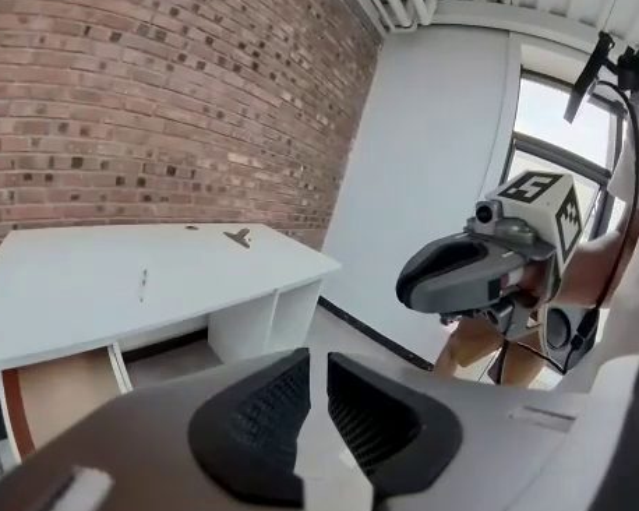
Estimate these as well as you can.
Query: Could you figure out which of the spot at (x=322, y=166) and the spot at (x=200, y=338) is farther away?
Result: The spot at (x=322, y=166)
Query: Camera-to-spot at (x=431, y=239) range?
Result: 1.44 m
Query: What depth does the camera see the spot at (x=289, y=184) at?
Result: 1.32 m
